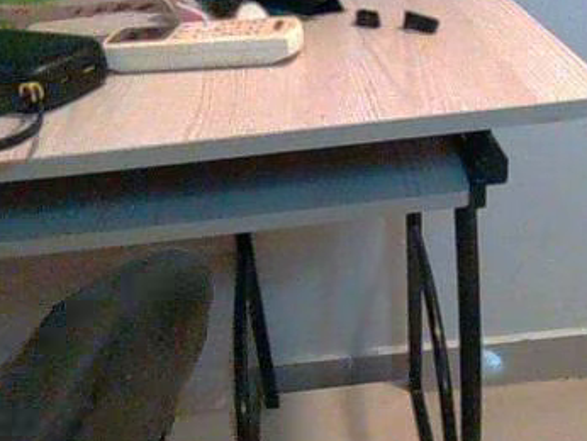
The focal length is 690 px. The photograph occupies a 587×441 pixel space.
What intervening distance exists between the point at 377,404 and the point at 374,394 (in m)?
0.020

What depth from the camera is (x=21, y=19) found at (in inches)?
21.23

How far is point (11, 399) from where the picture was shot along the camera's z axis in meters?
0.065

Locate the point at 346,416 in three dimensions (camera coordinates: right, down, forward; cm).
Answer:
(7.9, 28.6, 101.1)

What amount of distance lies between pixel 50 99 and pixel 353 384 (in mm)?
767

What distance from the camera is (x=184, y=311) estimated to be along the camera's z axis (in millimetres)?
94

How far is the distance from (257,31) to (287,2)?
4.05 inches

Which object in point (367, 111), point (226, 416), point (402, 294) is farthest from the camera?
point (402, 294)

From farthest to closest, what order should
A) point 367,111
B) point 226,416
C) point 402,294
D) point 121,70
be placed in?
point 402,294, point 226,416, point 121,70, point 367,111

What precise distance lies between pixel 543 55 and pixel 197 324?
39.6 centimetres

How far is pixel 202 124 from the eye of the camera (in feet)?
1.285

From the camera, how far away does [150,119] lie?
405 millimetres

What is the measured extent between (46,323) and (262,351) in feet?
3.097

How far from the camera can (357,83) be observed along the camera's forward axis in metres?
0.423

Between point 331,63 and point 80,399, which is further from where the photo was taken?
point 331,63

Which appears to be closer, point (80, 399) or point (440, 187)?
point (80, 399)

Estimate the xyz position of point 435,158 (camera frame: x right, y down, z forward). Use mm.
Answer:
(95, -41, 461)

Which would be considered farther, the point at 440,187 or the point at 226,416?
the point at 226,416

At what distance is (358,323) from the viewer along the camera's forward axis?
1.034 metres

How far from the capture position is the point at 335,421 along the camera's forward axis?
3.303ft

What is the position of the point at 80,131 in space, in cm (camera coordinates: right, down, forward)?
(-11.6, -4.9, 39.8)

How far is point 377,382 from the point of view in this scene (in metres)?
1.070

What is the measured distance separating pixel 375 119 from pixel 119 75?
193mm
